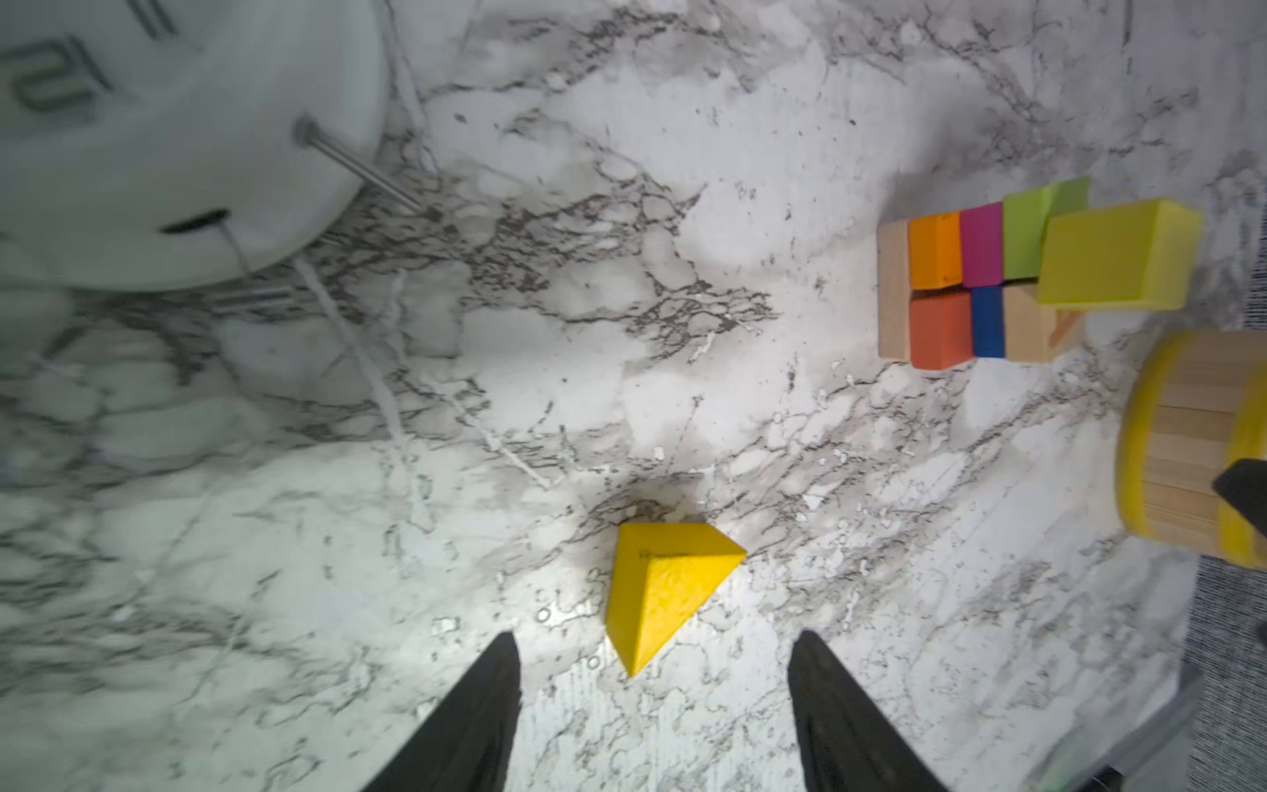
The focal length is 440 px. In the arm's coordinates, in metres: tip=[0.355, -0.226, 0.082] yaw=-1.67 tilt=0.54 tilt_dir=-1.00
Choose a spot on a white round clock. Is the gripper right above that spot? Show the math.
White round clock: pixel (170, 138)
Spot straight below the gripper: (558, 527)
Gap right in the picture ≈ -0.074 m
Gap up in the picture ≈ 0.093 m
Picture right, in the arm's axes = (cos(yaw), sin(yaw)) = (cos(-1.67), sin(-1.67)) = (-0.099, -0.995)
Picture up, in the arm's axes = (-sin(yaw), cos(yaw)) = (0.995, -0.099)
Move = gap right × picture right + gap up × picture up = -0.074 × (-0.099, -0.995) + 0.093 × (0.995, -0.099) = (0.100, 0.064) m
Target = tip + move = (0.355, -0.226) + (0.100, 0.064) = (0.455, -0.162) m
Distance to move = √(0.100² + 0.064²) = 0.119 m
Lined up (within 0.02 m)? 0.119 ≥ 0.02, so no
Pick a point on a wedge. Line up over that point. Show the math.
Wedge: pixel (669, 594)
Spot straight below the gripper: (558, 527)
Gap right in the picture ≈ 0.030 m
Gap up in the picture ≈ -0.017 m
Picture right, in the arm's axes = (cos(yaw), sin(yaw)) = (cos(-1.67), sin(-1.67)) = (-0.099, -0.995)
Picture up, in the arm's axes = (-sin(yaw), cos(yaw)) = (0.995, -0.099)
Move = gap right × picture right + gap up × picture up = 0.030 × (-0.099, -0.995) + (-0.017) × (0.995, -0.099) = (-0.020, -0.028) m
Target = tip + move = (0.355, -0.226) + (-0.020, -0.028) = (0.335, -0.254) m
Distance to move = √((-0.020)² + (-0.028)²) = 0.034 m
Lined up before moving (within 0.02 m)? 0.034 ≥ 0.02, so no
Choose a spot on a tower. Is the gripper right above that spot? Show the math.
Tower: pixel (994, 280)
Spot straight below the gripper: (558, 527)
Gap right in the picture ≈ 0.173 m
Gap up in the picture ≈ 0.087 m
Picture right, in the arm's axes = (cos(yaw), sin(yaw)) = (cos(-1.67), sin(-1.67)) = (-0.099, -0.995)
Picture up, in the arm's axes = (-sin(yaw), cos(yaw)) = (0.995, -0.099)
Move = gap right × picture right + gap up × picture up = 0.173 × (-0.099, -0.995) + 0.087 × (0.995, -0.099) = (0.069, -0.181) m
Target = tip + move = (0.355, -0.226) + (0.069, -0.181) = (0.424, -0.407) m
Distance to move = √(0.069² + (-0.181)²) = 0.194 m
Lined up (within 0.02 m)? 0.194 ≥ 0.02, so no
